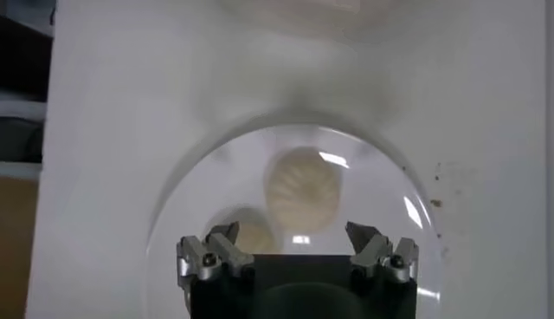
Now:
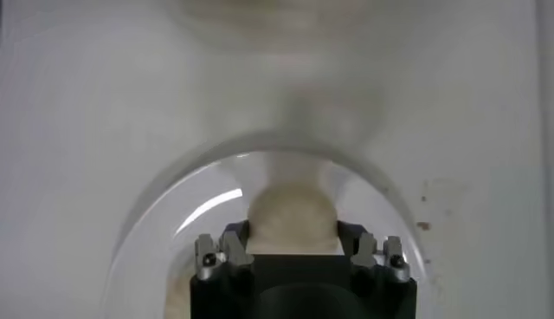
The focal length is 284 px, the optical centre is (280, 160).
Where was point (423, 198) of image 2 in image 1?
[437, 178]
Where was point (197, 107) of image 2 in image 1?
[219, 82]
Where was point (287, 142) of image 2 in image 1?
[308, 119]
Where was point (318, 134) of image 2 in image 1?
[337, 113]
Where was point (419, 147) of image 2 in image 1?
[433, 128]
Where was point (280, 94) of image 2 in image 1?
[300, 73]
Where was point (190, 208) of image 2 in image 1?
[213, 181]
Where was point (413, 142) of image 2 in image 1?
[427, 123]
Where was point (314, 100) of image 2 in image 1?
[334, 80]
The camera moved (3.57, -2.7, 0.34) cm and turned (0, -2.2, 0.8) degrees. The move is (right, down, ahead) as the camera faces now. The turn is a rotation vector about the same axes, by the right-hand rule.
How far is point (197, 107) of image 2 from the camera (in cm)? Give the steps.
Same point in image 1: (219, 82)
Lens distortion: small
With the camera's turn undone = (219, 82) rotated by (0, 2.2, -0.8) degrees = (229, 83)
Shift in x = 229 - 197 = 32 px
Pixels from centre = 229 - 280 = -51 px
Depth = (focal length * move right - pixels from centre * move ahead) / shift = (284 * 3.57 - (-51) * 0.34) / 32 = (1013.88 - (-17.34)) / 32 = 1031.22 / 32 = 32.2 cm
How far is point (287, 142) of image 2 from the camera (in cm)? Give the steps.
Same point in image 1: (308, 119)
Lens distortion: small
With the camera's turn undone = (308, 119) rotated by (0, 2.2, -0.8) degrees = (318, 118)
Shift in x = 318 - 287 = 31 px
Pixels from centre = 318 - 280 = 38 px
Depth = (focal length * move right - pixels from centre * move ahead) / shift = (284 * 3.57 - 38 * 0.34) / 31 = (1013.88 - 12.92) / 31 = 1000.96 / 31 = 32.3 cm
